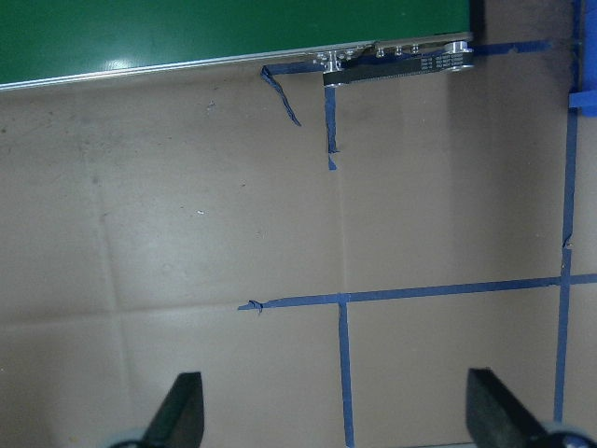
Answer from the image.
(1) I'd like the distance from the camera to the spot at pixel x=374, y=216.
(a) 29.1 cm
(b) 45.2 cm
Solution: (b) 45.2 cm
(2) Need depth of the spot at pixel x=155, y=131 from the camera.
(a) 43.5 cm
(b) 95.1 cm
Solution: (a) 43.5 cm
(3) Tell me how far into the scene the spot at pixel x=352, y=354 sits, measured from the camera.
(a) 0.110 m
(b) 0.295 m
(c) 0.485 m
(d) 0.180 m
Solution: (c) 0.485 m
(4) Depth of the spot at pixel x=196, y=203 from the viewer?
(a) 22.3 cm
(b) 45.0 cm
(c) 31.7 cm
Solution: (b) 45.0 cm
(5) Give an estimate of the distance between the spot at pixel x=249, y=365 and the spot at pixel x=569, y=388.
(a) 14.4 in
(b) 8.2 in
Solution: (a) 14.4 in
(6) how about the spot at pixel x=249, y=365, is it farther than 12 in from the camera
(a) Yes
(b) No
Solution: (a) Yes
